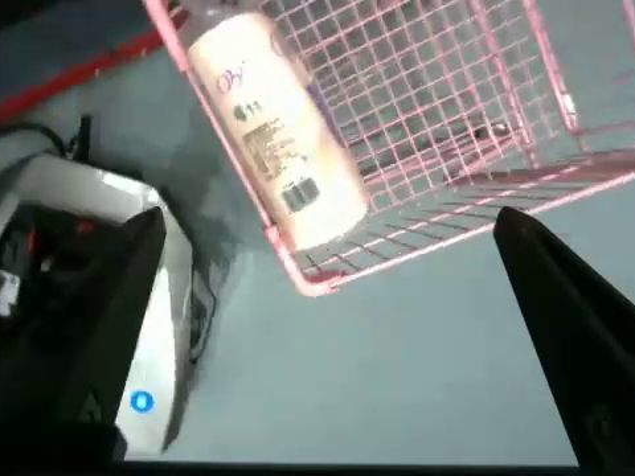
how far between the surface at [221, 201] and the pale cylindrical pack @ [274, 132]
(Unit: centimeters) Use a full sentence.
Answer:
As the crow flies, the surface at [221, 201] to the pale cylindrical pack @ [274, 132] is 72.1 cm.
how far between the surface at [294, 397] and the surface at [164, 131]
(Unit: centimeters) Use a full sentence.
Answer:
As the crow flies, the surface at [294, 397] to the surface at [164, 131] is 76.3 cm.
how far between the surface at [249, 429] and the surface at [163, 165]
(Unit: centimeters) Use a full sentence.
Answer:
As the crow flies, the surface at [249, 429] to the surface at [163, 165] is 74.3 cm.
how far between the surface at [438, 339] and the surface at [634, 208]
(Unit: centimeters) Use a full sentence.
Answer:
As the crow flies, the surface at [438, 339] to the surface at [634, 208] is 60.6 cm.
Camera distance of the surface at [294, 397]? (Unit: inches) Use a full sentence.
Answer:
The surface at [294, 397] lies at roughly 46.2 in from the camera.
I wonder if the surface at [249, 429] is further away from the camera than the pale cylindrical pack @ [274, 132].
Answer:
Yes
